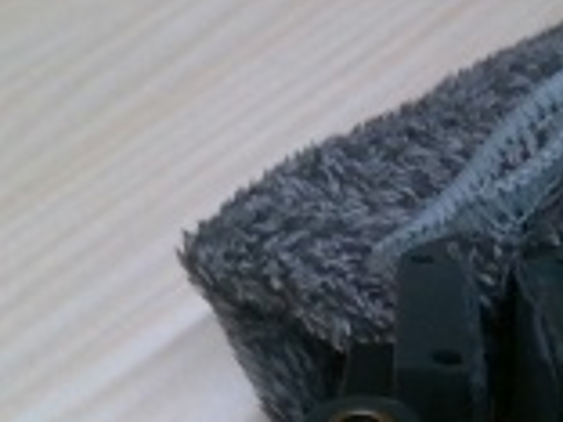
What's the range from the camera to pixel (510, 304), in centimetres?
9.0
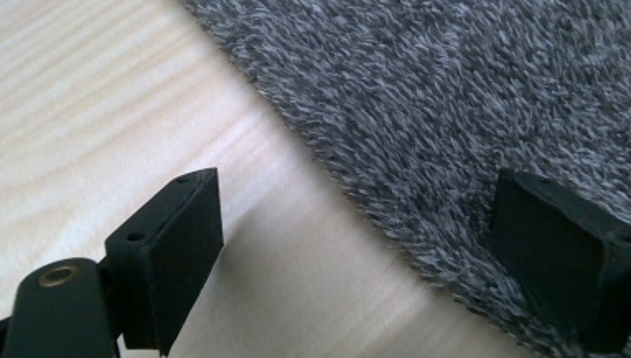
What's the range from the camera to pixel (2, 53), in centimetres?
13.9
